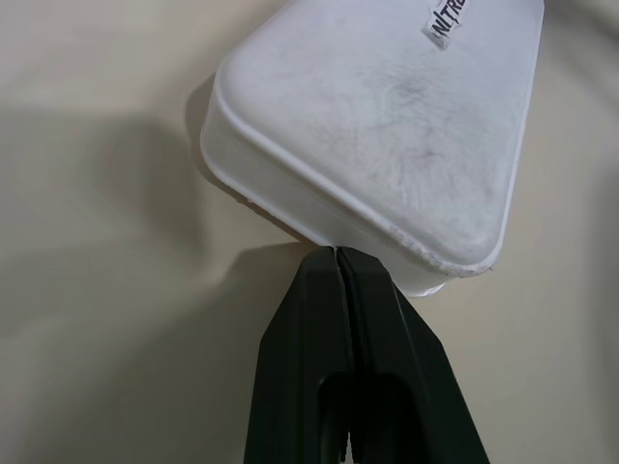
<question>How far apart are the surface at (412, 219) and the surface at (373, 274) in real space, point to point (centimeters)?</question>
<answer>Looks like 1.9 cm.</answer>
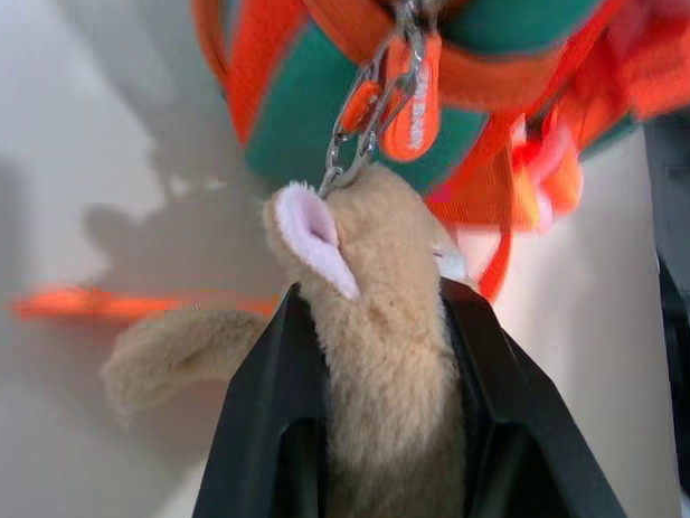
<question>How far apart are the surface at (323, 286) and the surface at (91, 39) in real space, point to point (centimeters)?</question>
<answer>Looks like 14.6 cm.</answer>
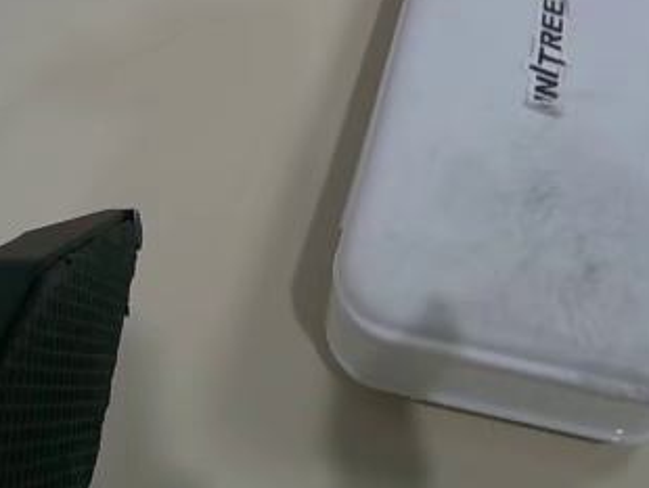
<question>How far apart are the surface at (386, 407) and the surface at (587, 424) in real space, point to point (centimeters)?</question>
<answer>Looks like 4.4 cm.</answer>
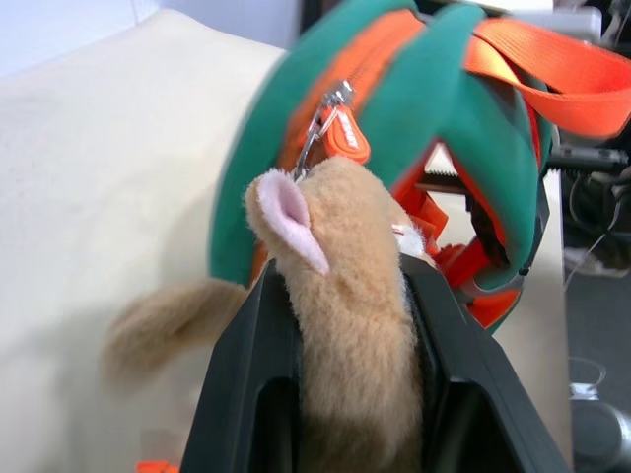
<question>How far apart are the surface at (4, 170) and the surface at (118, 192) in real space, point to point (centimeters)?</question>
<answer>Looks like 13.0 cm.</answer>
